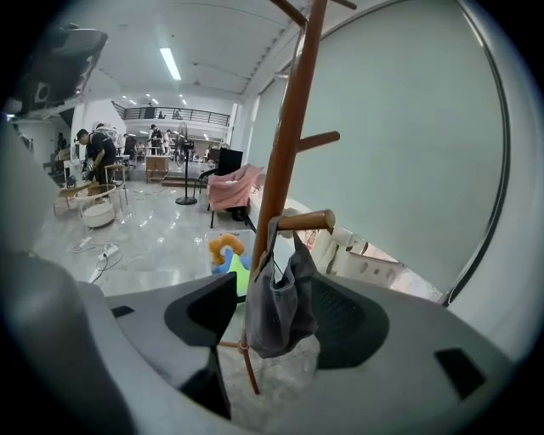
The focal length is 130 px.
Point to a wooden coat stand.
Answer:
(285, 144)
